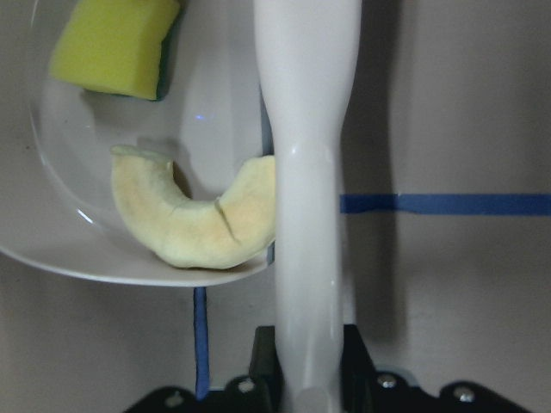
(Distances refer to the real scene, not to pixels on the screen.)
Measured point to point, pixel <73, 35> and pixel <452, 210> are 0.216 m apart.
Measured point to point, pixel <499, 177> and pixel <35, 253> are 0.227 m apart.
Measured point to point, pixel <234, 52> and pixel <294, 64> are 0.096 m apart.
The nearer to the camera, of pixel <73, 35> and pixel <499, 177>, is pixel <499, 177>.
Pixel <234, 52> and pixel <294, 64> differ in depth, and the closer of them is pixel <294, 64>.
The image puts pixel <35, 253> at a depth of 0.202 m.
